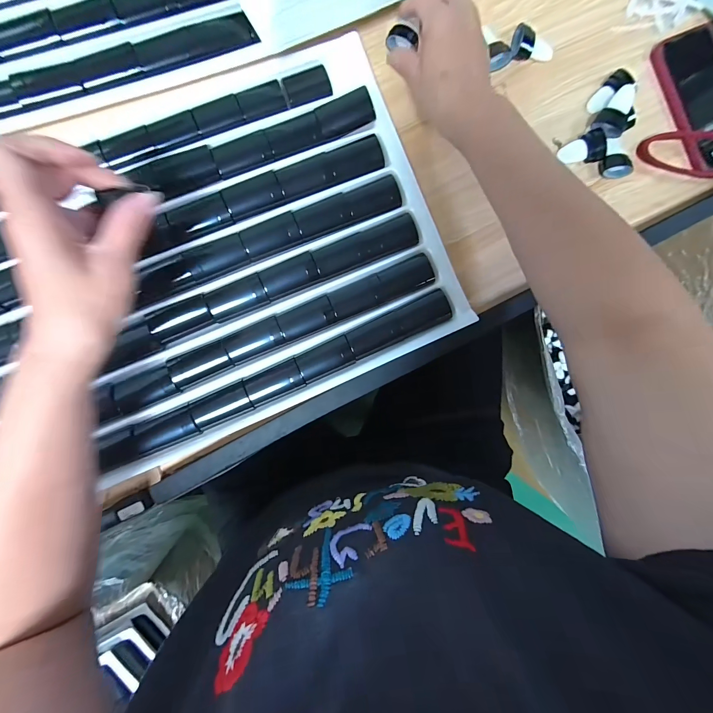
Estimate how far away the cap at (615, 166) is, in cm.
37.9
